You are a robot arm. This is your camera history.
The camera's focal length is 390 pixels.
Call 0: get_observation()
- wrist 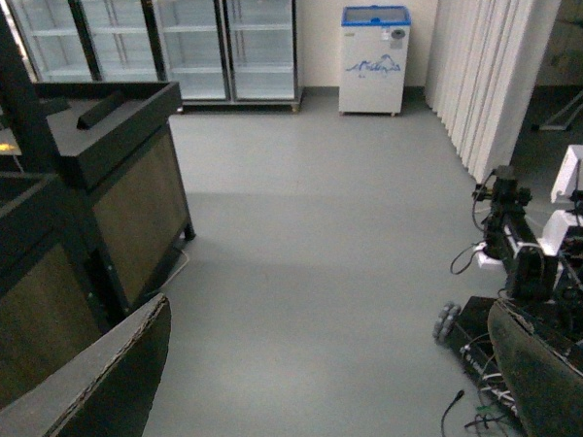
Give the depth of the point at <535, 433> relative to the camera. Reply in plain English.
It's about 8.2 cm away.
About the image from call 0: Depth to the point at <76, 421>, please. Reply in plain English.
Maybe 6.4 cm.
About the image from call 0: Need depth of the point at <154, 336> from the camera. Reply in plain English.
I'd say 8.8 cm.
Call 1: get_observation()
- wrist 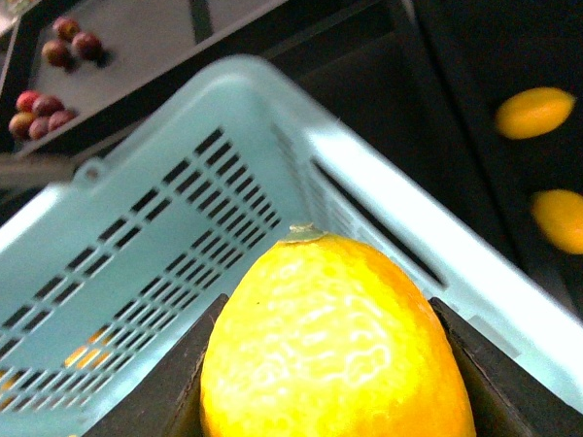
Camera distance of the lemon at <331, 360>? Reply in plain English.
6.2 cm.
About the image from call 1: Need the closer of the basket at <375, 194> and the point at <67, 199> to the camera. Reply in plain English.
The basket at <375, 194>, it seems.
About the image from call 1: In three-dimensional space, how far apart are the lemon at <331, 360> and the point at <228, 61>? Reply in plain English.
About 22.8 cm, straight-line.
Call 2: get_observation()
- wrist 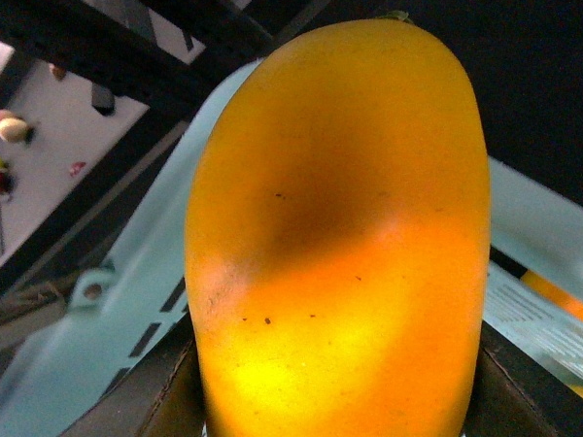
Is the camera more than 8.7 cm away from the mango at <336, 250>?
nope
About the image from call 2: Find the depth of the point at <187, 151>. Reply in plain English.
Close to 17.3 cm.
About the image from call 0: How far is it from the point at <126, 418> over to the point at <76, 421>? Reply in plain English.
Just about 1.6 cm.
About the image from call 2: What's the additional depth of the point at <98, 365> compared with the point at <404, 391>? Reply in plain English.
Just about 12.0 cm.
